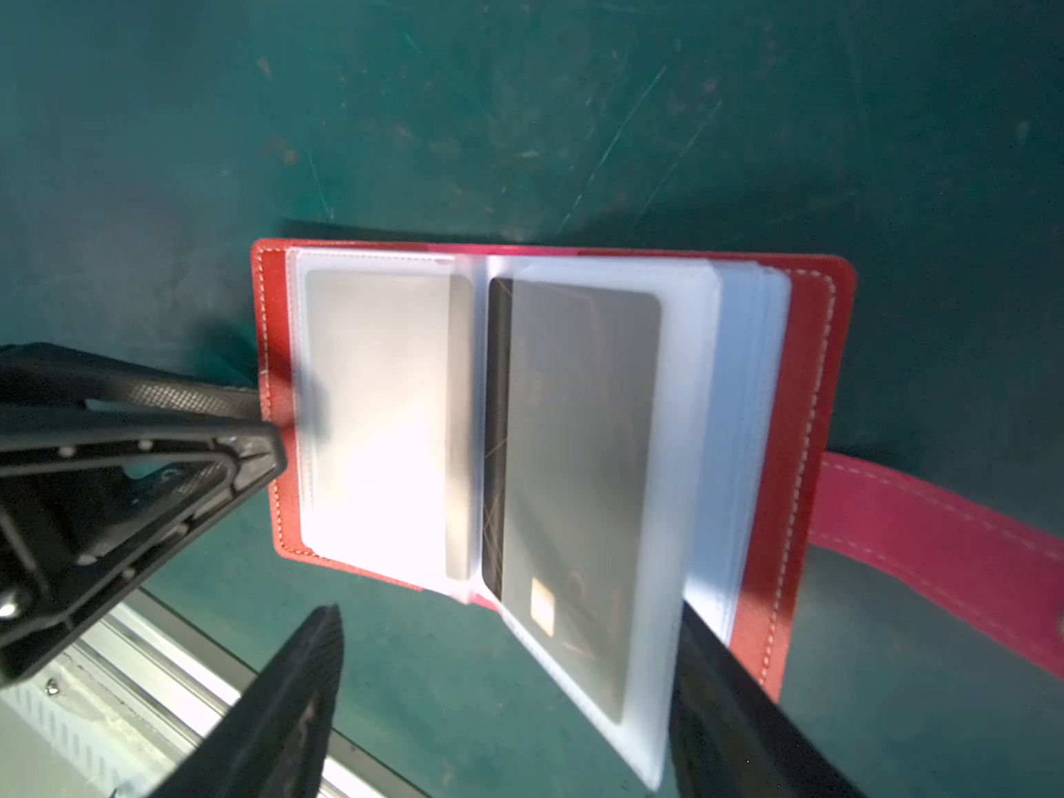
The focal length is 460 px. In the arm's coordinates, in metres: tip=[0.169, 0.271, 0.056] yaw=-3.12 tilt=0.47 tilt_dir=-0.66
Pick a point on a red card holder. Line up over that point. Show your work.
Red card holder: at (821, 276)
Spot straight below the gripper: (513, 583)
Offset right in the image ≈ 0.059 m
Offset up in the image ≈ 0.071 m
Image right, in the arm's axes = (cos(yaw), sin(yaw)) = (cos(-3.12), sin(-3.12)) = (-1.000, -0.022)
Image up, in the arm's axes = (-sin(yaw), cos(yaw)) = (0.022, -1.000)
Move = offset right × image right + offset up × image up = 0.059 × (-1.000, -0.022) + 0.071 × (0.022, -1.000) = (-0.057, -0.072) m
Goal = tip + move = (0.169, 0.271) + (-0.057, -0.072) = (0.112, 0.199) m
Length of the move = √((-0.057)² + (-0.072)²) = 0.092 m
Already lined up (within 0.02 m)? 0.092 ≥ 0.02, so no
